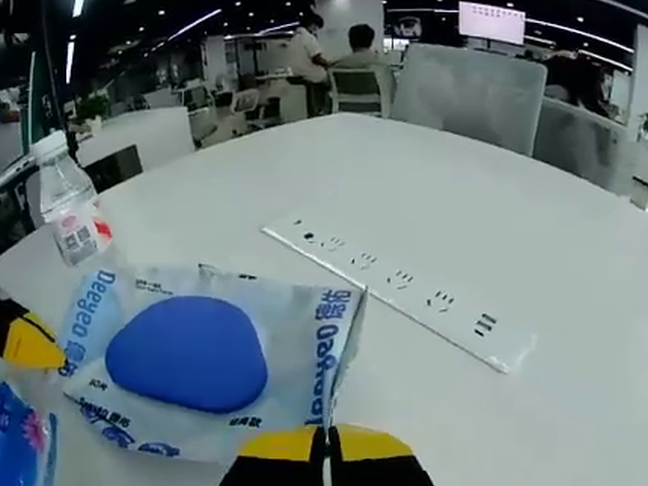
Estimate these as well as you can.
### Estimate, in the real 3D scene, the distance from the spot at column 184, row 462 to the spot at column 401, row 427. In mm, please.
139 millimetres

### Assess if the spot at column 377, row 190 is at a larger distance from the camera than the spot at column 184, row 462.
yes

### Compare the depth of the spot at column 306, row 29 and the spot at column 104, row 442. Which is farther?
the spot at column 306, row 29

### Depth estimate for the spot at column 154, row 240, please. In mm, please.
377 millimetres

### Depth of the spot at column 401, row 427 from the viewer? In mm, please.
169 millimetres

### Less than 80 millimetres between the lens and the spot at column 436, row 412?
no

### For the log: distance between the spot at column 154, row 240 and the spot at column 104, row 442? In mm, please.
275 millimetres

